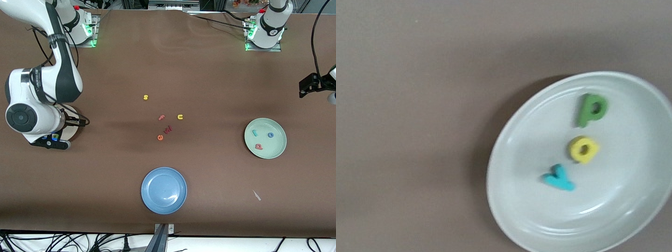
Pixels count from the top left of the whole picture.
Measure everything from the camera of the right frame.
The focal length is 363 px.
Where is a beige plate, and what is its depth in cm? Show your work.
Location: (586, 166)
Opposite edges: (510, 238), (658, 90)
Size in pixels = √((658 − 510)² + (238 − 90)²) = 209 px
Physical size ≈ 19.9 cm
Distance from the camera = focal length × physical size ÷ size in pixels = 363 × 19.9 ÷ 209 = 34.6 cm
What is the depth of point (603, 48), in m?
0.329
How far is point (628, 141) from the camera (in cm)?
36.7
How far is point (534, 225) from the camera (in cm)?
38.6
